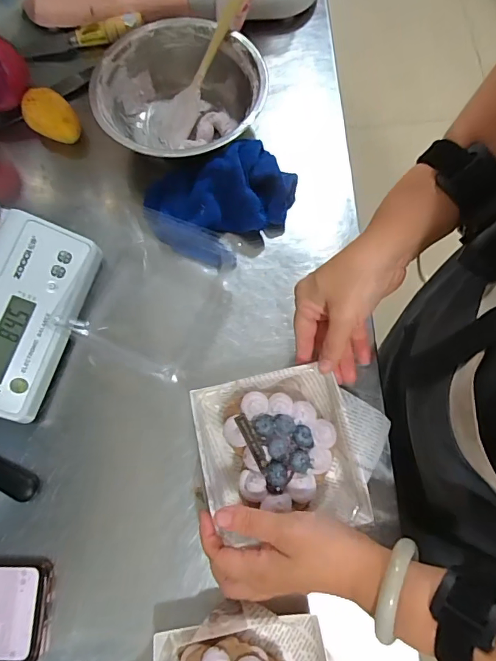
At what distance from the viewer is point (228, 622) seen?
0.335m

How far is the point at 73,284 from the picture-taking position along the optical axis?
0.435 metres

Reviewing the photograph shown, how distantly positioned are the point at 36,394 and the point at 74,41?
0.464 meters

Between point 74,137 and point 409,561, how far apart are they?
1.757 feet

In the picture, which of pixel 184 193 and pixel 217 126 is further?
pixel 217 126

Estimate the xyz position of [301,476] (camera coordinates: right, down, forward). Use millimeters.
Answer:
(43, 119, 355)

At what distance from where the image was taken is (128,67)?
504mm

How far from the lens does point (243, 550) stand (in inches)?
12.88

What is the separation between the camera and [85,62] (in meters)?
0.582

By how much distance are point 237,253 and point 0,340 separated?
0.795 feet

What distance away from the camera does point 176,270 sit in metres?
0.462

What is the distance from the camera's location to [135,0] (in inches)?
21.80

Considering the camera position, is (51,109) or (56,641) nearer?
(56,641)

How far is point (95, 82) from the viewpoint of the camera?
0.468 m

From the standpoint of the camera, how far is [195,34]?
500 mm

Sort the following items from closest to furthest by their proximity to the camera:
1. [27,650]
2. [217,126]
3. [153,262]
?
[27,650]
[153,262]
[217,126]

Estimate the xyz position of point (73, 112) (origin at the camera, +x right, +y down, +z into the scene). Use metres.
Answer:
(-0.205, -0.256, 0.516)

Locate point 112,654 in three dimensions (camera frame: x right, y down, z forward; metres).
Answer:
(-0.111, 0.265, 0.359)

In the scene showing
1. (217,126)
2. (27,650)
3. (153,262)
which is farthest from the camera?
(217,126)

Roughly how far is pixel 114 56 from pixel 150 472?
448 millimetres

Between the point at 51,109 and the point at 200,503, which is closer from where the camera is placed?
the point at 200,503

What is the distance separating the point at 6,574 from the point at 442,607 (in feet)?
1.135

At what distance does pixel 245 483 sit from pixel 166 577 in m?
0.113
